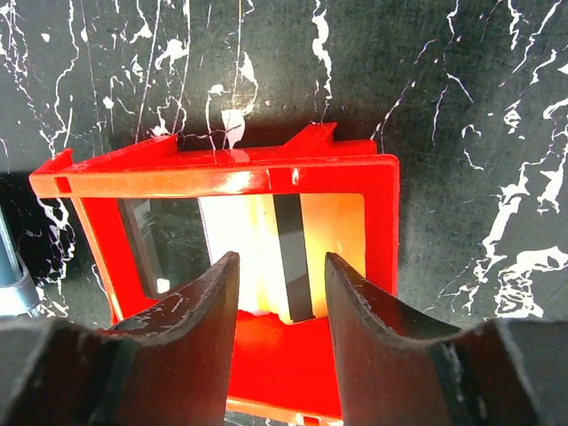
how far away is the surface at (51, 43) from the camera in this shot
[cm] approximately 19.8 centimetres
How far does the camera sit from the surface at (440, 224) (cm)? approximately 18.0 centimetres
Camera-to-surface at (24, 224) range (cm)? approximately 26.6 centimetres
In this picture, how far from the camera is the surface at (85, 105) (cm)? approximately 20.8 centimetres
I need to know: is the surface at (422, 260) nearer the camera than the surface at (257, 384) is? no
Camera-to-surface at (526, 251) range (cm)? approximately 17.4 centimetres
